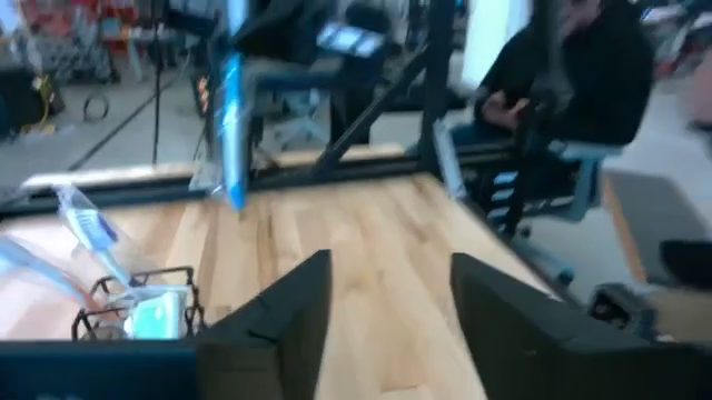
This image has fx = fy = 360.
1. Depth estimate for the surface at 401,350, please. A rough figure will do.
14 inches
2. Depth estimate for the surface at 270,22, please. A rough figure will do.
11 inches
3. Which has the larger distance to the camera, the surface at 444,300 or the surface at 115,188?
the surface at 115,188
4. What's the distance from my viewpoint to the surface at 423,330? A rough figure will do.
15 inches
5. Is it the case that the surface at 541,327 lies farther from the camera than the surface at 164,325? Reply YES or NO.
NO
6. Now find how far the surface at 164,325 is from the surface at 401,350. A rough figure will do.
10 inches
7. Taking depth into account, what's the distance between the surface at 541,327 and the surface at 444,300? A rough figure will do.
15 inches
